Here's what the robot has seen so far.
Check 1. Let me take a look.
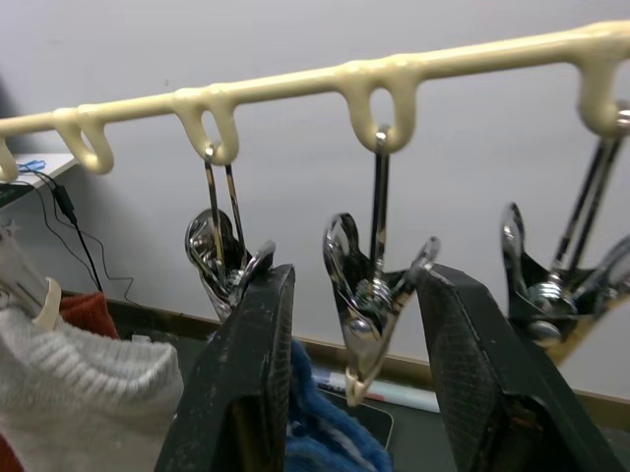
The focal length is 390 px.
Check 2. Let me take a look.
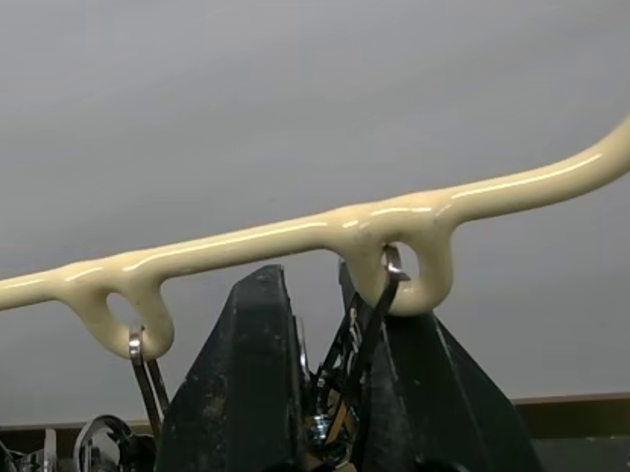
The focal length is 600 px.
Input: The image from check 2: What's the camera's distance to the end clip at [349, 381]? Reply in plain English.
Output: The end clip at [349, 381] sits about 8.1cm away.
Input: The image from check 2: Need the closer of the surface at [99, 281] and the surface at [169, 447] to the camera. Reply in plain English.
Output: The closer one is the surface at [169, 447].
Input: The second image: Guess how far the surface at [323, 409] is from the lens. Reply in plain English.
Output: Roughly 8.6cm from the viewpoint.
